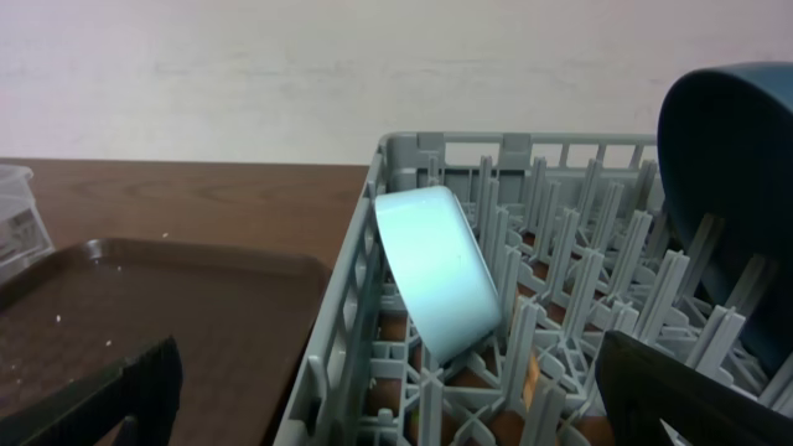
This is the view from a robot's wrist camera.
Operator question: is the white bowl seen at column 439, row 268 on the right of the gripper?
Yes.
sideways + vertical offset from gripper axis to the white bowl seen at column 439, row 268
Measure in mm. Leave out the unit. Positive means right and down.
25, 44
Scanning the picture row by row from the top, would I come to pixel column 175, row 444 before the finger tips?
No.
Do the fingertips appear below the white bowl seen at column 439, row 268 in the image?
Yes.
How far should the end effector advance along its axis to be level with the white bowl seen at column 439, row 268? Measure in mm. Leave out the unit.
119
